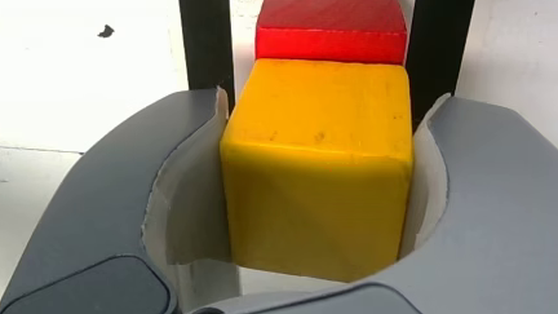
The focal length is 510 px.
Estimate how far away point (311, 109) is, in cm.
11.5
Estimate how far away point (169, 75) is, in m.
0.196
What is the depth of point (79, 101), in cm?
21.1
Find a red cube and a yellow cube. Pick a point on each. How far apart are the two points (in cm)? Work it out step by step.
Red cube: at (345, 23), depth ≈ 13.5 cm
Yellow cube: at (315, 146), depth ≈ 10.4 cm
Difference in the image plane ≈ 3.5 cm
Depth difference = 13.5 − 10.4 = 3.1 cm
Distance = √(difference in the image plane² + depth difference²) = √(3.5² + 3.1²) = 4.7 cm
